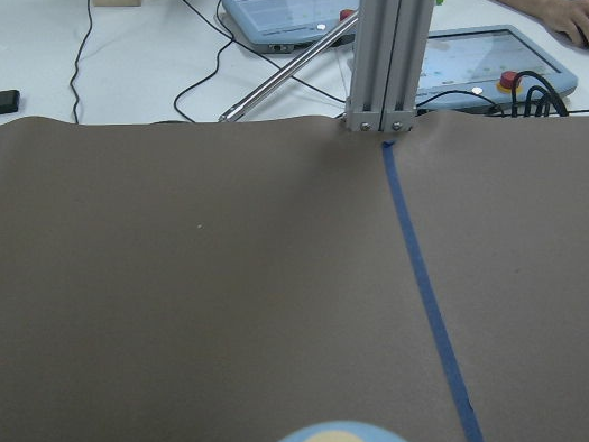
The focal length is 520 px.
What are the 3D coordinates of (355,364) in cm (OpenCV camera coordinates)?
(3.8, 8.9, 32.6)

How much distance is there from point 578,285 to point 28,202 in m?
0.437

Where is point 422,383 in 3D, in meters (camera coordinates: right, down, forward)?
(0.078, 0.099, 0.317)

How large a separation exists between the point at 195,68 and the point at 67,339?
0.582m

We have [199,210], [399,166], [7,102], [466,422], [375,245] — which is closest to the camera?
[466,422]

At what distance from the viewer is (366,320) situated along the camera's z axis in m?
0.351

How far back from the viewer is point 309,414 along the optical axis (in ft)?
0.990

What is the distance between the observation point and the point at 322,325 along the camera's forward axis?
34.8 centimetres

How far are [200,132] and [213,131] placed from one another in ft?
0.043

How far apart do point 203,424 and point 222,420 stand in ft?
0.036

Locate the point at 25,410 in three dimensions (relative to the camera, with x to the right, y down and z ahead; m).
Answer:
(-0.156, 0.110, 0.306)

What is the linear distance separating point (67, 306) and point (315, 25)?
67.9 cm

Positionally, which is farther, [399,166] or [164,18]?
[164,18]

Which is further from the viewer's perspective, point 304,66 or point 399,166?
point 304,66

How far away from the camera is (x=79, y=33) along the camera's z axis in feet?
3.008

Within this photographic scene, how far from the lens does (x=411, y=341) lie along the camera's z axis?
0.338 metres

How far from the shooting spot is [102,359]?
32.9cm

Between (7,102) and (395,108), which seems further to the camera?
(7,102)

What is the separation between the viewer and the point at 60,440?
0.293m

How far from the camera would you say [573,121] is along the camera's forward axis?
21.02 inches

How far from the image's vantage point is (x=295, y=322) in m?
0.349

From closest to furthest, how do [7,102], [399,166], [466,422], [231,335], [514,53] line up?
[466,422] → [231,335] → [399,166] → [7,102] → [514,53]

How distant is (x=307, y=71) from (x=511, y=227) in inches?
19.15
